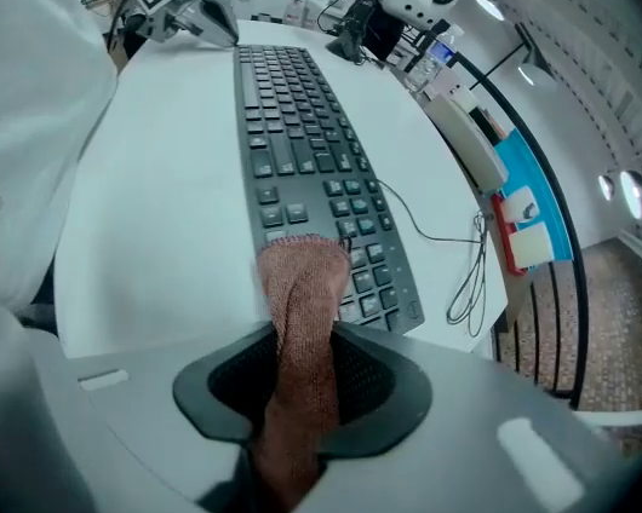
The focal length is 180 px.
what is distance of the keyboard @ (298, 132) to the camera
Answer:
around 152 millimeters
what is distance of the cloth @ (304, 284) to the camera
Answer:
around 103 millimeters
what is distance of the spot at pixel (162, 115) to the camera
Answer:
around 119 millimeters
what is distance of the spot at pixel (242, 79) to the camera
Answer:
around 147 millimeters
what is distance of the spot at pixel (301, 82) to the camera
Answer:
around 174 millimeters
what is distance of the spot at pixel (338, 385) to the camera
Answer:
around 85 millimeters
